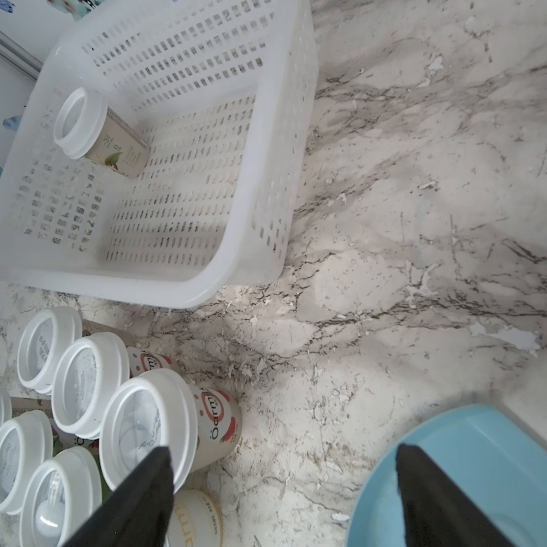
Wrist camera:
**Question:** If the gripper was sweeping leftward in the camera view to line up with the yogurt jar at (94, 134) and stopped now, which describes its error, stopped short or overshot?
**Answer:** stopped short

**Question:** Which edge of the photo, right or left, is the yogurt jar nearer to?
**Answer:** left

